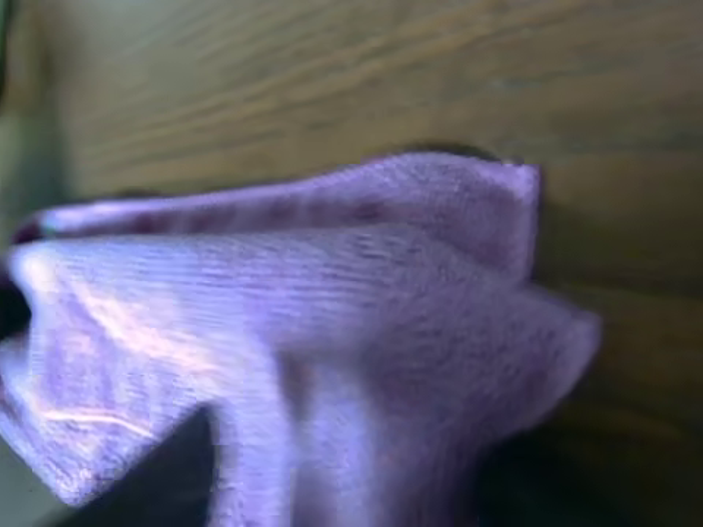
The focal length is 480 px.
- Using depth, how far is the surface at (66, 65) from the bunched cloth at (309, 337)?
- A string stretched from the surface at (66, 65) to the bunched cloth at (309, 337) would measure 234 mm.
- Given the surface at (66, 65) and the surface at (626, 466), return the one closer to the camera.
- The surface at (66, 65) and the surface at (626, 466) differ in depth, and the closer of them is the surface at (626, 466).
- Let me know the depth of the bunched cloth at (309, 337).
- The bunched cloth at (309, 337) appears at a camera distance of 105 mm.
